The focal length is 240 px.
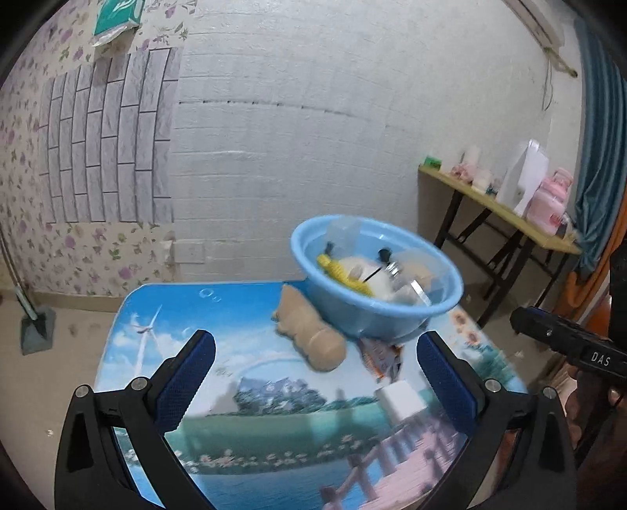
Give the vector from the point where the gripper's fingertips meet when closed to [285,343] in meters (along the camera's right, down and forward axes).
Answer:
(-0.036, 0.065, 0.153)

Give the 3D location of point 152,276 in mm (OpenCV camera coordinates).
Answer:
(-637, 57, 791)

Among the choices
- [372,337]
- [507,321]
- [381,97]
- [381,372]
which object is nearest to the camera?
[381,372]

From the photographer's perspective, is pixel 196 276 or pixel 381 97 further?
pixel 196 276

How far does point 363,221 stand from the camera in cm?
42.9

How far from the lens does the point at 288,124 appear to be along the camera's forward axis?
638 millimetres

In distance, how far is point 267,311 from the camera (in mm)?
325

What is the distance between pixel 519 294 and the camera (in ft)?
4.46

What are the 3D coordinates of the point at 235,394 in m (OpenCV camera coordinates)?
(-0.080, 0.135, 0.210)

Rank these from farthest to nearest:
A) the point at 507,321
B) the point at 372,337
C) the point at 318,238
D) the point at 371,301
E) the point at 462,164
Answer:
the point at 507,321 → the point at 462,164 → the point at 318,238 → the point at 372,337 → the point at 371,301

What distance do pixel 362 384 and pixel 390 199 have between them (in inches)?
30.75

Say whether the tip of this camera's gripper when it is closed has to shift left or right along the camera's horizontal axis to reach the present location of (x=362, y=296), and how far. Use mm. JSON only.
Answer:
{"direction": "right", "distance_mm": 48}

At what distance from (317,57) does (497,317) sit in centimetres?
176.9

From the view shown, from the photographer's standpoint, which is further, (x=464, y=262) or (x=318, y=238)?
(x=464, y=262)

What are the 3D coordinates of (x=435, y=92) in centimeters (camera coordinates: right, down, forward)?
(45.3, -63.5, 65.1)

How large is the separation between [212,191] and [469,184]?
0.89 m

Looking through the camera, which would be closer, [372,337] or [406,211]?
[372,337]

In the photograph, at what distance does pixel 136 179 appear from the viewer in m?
0.58

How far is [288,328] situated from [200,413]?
0.14m

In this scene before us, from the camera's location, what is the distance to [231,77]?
0.51 meters

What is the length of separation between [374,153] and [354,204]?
20.3 cm

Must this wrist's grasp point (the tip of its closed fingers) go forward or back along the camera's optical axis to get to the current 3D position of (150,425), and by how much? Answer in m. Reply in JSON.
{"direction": "back", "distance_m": 0.087}

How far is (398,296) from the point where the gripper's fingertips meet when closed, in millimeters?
132

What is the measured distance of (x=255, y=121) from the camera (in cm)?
60.8

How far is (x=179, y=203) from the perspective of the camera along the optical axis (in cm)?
68.0

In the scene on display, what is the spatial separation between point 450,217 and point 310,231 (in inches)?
29.74

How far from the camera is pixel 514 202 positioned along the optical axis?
1.538 feet
